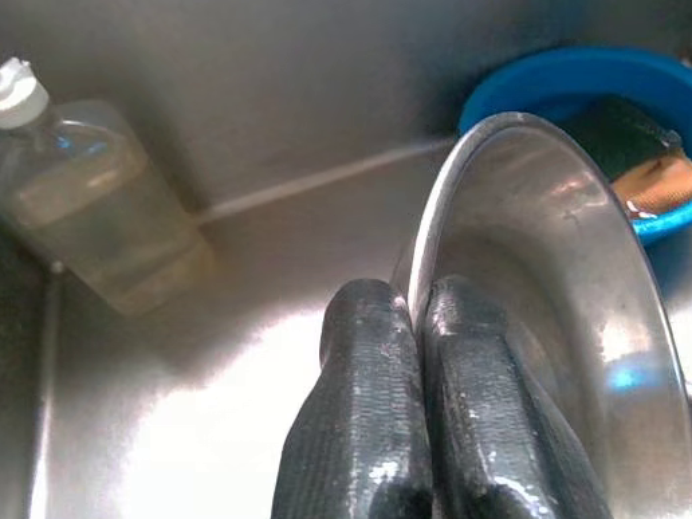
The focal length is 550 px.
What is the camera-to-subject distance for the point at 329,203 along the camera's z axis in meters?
0.397

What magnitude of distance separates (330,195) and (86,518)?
25.6cm

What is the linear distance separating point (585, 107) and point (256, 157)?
23.4cm

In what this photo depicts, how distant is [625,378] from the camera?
190 millimetres

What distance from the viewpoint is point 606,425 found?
0.188 meters

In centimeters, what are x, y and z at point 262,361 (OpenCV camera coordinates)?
(-5.2, 6.4, 33.2)

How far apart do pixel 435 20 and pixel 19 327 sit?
32.8cm

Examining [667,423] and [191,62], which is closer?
[667,423]

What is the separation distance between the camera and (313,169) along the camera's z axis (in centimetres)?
39.8

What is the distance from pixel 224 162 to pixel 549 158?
0.261 m

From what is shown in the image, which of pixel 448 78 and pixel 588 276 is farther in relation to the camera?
pixel 448 78

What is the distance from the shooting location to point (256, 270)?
37.5 centimetres

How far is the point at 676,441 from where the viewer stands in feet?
0.579

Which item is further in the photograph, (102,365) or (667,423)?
(102,365)

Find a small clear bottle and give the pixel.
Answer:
[87, 192]

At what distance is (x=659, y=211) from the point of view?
1.014 ft

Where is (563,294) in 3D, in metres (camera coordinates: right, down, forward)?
(0.079, 0.013, 0.188)

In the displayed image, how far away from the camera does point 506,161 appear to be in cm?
14.9
